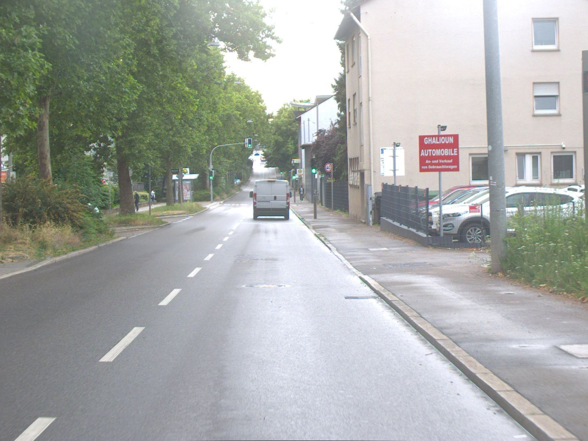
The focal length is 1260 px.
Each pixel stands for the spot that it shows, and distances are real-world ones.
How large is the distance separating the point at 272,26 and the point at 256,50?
228cm

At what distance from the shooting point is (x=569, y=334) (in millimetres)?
12979

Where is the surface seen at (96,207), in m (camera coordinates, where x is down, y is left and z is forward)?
(-0.35, 5.54, 35.32)

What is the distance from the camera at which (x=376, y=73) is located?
182 feet

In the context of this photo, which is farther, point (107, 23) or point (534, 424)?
point (107, 23)

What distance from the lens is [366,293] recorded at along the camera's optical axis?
19.9 m

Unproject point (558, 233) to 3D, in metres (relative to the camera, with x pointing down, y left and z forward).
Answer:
(0.22, -4.41, 21.00)

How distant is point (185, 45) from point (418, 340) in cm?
4369

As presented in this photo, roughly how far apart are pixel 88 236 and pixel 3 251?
6.77 metres

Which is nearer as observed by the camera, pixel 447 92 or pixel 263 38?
pixel 447 92

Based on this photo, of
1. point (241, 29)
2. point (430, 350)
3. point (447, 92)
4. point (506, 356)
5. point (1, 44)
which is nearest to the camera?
point (506, 356)

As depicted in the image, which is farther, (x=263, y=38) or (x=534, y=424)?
(x=263, y=38)

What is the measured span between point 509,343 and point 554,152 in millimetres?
44253

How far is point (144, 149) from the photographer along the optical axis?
5611cm

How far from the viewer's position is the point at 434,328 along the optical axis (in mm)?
14120

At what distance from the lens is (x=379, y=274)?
24418 millimetres

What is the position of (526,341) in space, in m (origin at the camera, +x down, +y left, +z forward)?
(1.19, -2.30, 12.44)

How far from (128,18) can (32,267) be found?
8.45 meters

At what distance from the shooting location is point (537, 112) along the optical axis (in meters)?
55.4

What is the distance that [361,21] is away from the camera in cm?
5991

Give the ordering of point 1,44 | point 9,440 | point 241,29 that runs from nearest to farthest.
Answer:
1. point 9,440
2. point 1,44
3. point 241,29

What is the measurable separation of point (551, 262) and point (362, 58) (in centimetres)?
4313

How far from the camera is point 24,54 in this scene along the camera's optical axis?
82.4 ft
